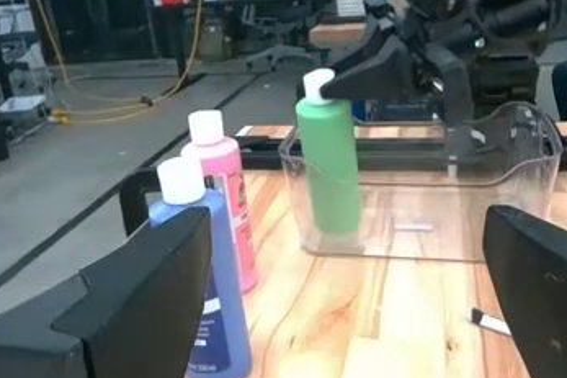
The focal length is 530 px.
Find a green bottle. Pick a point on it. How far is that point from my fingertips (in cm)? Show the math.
Where the fingertips would meet: pixel (358, 230), depth ≈ 11.0 cm
Green bottle: pixel (327, 166), depth ≈ 48.3 cm
Ahead = object depth - fingertip depth = 48.3 - 11.0 = 37.3 cm
Right of the fingertips ≈ 0.6 cm
Down from the fingertips ≈ 0.7 cm
Distance = sqrt(ahead^2 + right^2 + down^2) = sqrt(37.3^2 + 0.6^2 + 0.7^2) = 37.3 cm
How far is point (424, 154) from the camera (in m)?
0.653
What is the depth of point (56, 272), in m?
2.064
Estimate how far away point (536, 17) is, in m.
0.430
